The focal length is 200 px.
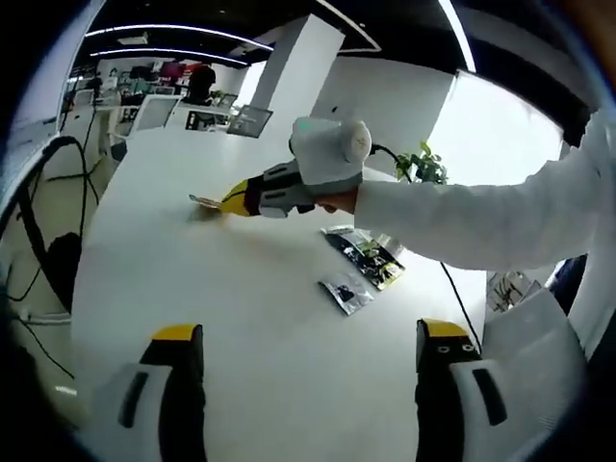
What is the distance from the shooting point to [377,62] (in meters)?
2.41

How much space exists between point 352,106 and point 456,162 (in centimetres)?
188.8

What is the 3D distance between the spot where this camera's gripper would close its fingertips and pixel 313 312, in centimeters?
10.6

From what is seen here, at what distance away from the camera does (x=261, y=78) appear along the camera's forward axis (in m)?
2.44

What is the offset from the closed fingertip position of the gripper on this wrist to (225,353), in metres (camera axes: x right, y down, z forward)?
(-0.072, 0.055, 0.018)

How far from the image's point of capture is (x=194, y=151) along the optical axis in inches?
19.83

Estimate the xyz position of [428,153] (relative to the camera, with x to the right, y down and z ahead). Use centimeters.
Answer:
(72.3, -48.3, 104.2)

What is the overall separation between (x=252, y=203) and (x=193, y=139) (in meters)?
0.60

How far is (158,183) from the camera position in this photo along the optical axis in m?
0.30

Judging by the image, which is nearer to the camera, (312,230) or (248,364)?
(248,364)

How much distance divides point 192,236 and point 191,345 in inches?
7.94

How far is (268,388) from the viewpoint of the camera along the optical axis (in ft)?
0.43

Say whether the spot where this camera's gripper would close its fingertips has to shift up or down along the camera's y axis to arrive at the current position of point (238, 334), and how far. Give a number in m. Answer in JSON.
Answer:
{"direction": "down", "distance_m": 0.045}

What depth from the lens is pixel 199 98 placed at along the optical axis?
2.29 meters

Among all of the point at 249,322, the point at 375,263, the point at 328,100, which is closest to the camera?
the point at 249,322

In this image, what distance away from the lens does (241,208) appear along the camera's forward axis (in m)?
0.25

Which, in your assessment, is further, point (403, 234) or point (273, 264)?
point (273, 264)

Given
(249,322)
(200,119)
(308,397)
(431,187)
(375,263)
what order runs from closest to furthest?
(308,397)
(249,322)
(431,187)
(375,263)
(200,119)

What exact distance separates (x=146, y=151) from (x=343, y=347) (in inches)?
25.31

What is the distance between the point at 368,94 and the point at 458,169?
1.83 m

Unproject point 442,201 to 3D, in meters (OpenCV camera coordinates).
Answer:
(0.153, -0.035, 0.202)

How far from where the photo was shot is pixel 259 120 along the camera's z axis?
6.134 feet

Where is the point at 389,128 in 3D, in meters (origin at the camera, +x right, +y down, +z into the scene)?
(1.123, -1.495, 2.530)

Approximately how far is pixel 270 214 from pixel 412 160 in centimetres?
107.2

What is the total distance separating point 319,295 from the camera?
0.25m

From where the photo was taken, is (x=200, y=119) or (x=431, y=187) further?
(x=200, y=119)

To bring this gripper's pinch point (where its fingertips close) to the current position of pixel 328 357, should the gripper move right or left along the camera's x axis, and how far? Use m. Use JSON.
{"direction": "right", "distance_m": 0.020}
